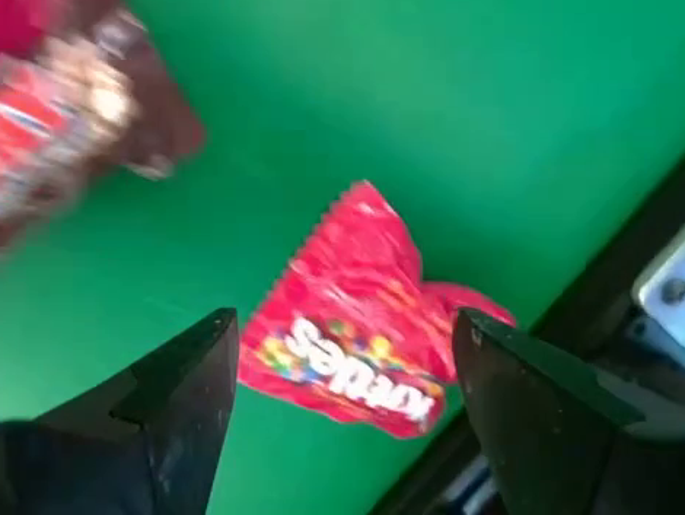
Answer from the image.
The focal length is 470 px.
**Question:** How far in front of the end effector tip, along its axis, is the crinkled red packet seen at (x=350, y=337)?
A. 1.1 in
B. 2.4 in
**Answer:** A

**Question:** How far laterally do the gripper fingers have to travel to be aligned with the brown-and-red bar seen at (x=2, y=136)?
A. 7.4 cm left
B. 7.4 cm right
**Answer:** A

